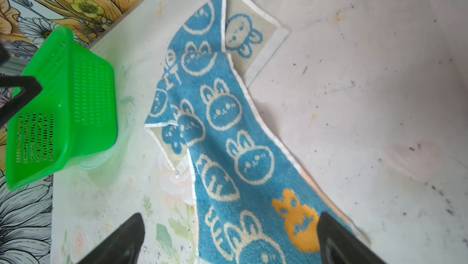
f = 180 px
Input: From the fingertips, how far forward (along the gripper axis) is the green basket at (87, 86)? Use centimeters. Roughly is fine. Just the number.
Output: 27
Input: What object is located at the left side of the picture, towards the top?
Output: A green plastic basket.
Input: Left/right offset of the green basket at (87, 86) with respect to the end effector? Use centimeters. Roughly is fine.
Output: left by 27
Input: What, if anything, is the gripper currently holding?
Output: It does not appear to be holding anything.
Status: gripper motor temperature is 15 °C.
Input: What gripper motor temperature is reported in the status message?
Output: 15 °C.
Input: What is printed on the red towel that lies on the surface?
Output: The towel is blue, with rabbit designs.
